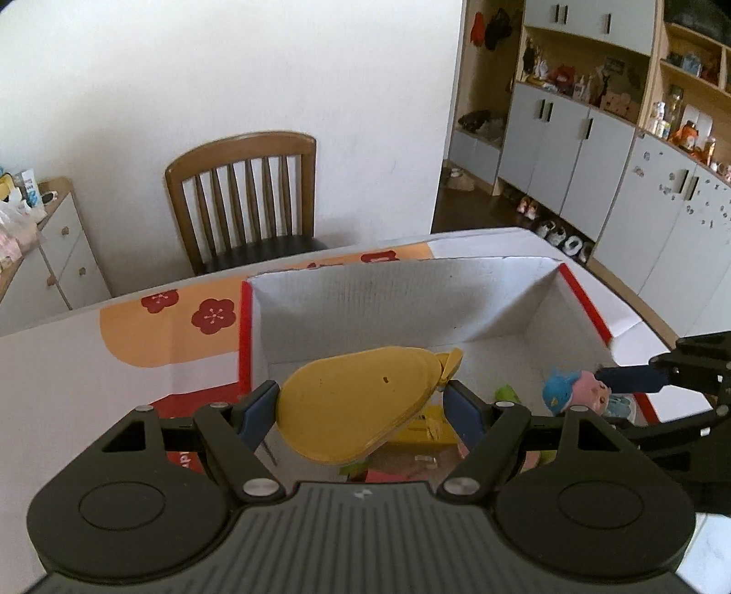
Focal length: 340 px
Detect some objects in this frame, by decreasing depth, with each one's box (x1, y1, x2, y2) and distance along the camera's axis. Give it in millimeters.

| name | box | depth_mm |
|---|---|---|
| white drawer cabinet | [449, 131, 501, 185] | 2560 |
| shoe | [525, 200, 540, 221] | 2214 |
| shoe | [535, 221, 556, 239] | 2045 |
| shoe | [546, 227, 567, 248] | 1988 |
| white drawer cabinet | [498, 84, 552, 193] | 1948 |
| shoe | [562, 236, 583, 257] | 1927 |
| shoe | [578, 241, 594, 264] | 1861 |
| white drawer cabinet | [560, 108, 635, 241] | 1479 |
| brown wooden chair | [165, 132, 326, 275] | 964 |
| white cardboard box | [239, 257, 614, 486] | 334 |

